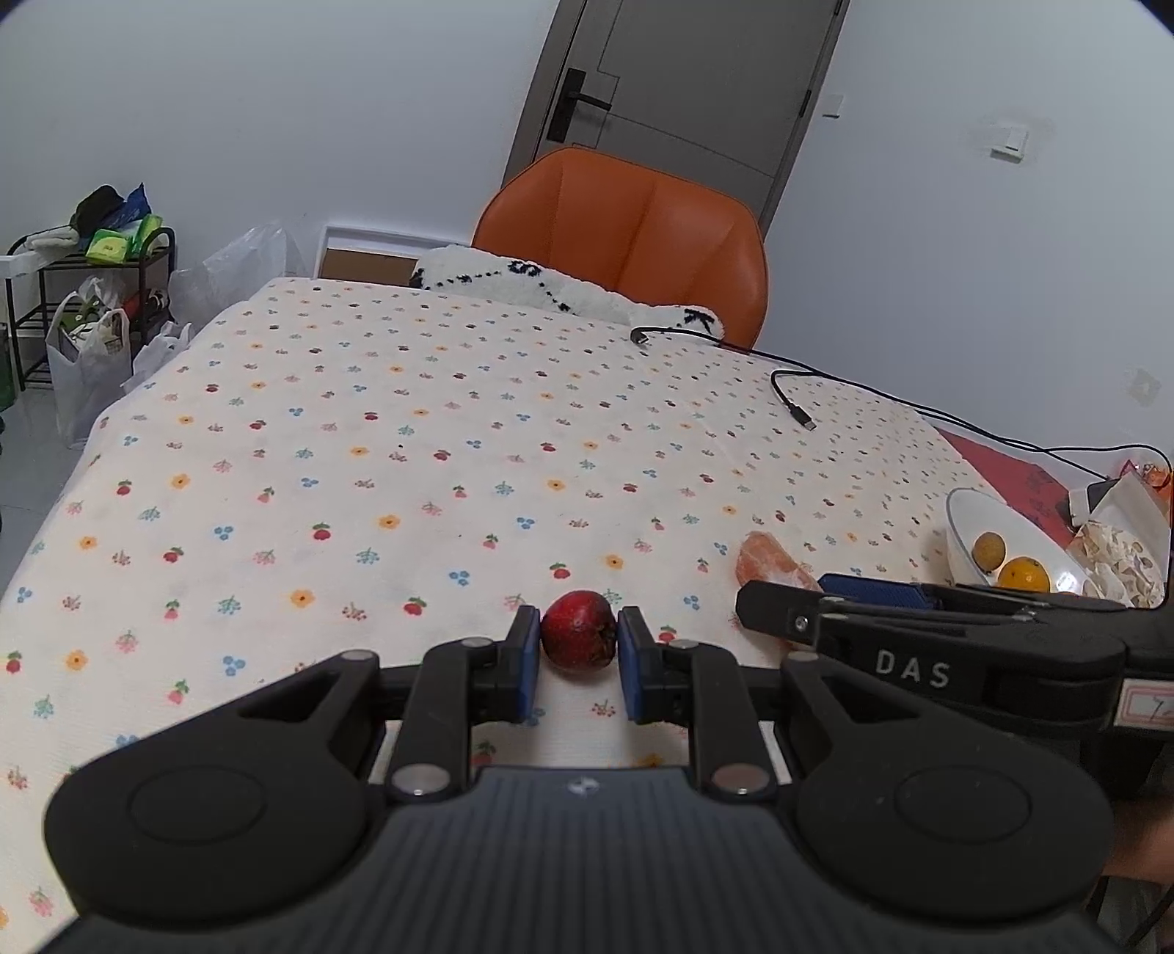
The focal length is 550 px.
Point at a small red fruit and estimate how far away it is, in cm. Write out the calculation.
Pixel: (577, 624)
Opposite edges: (578, 591), (578, 671)
Apparent size = 671 - 591 = 80 px
True size: about 2.4 cm
Depth = focal length * true size / apparent size = 550 * 2.4 / 80 = 16.5 cm
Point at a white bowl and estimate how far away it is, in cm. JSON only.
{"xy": [972, 511], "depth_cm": 31.3}
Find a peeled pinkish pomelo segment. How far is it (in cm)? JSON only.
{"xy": [764, 558], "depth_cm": 21.7}
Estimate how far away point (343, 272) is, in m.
1.376
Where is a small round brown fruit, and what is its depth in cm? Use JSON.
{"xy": [988, 551], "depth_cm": 29.4}
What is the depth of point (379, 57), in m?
1.084
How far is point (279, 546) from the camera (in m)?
0.169
